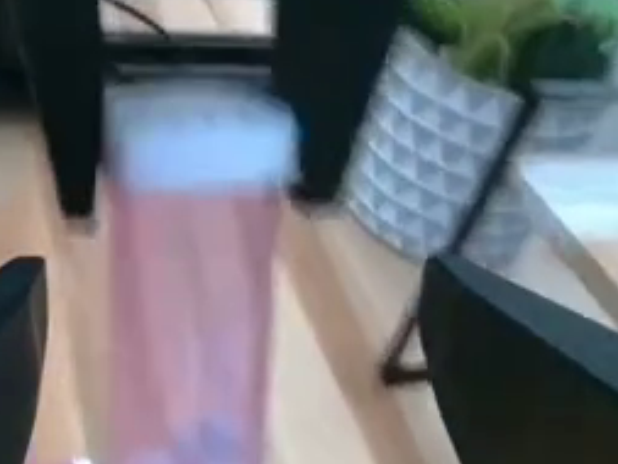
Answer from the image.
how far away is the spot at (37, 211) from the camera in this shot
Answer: around 0.442 metres
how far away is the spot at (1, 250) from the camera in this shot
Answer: around 0.414 metres
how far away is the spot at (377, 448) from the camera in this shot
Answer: around 0.398 metres
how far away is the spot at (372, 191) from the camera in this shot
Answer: around 0.500 metres
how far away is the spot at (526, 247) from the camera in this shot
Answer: around 0.549 metres
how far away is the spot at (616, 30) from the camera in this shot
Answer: around 0.457 metres
